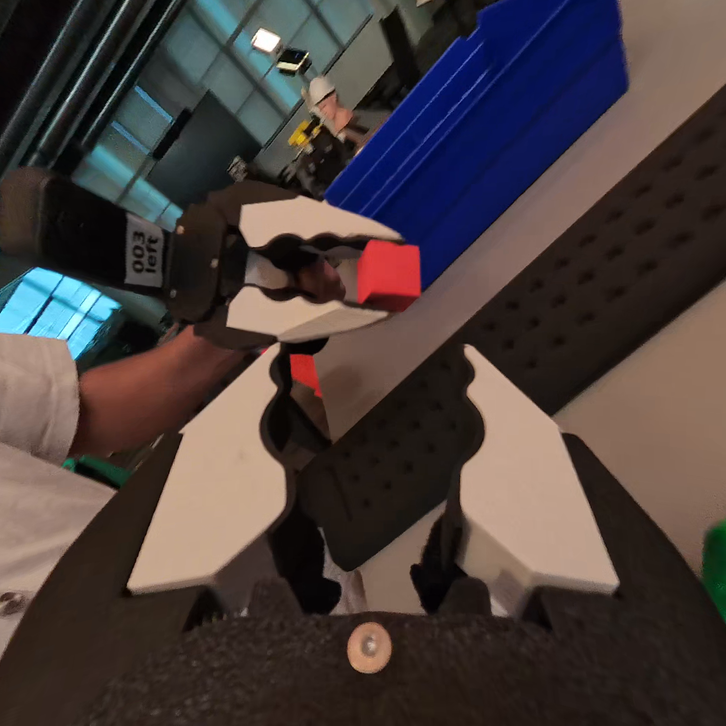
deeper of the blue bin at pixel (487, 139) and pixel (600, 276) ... The blue bin at pixel (487, 139)
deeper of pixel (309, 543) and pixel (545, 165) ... Pixel (545, 165)
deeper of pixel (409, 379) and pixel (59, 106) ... Pixel (59, 106)
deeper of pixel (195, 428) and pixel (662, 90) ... Pixel (662, 90)
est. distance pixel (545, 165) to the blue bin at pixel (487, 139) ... 7 centimeters
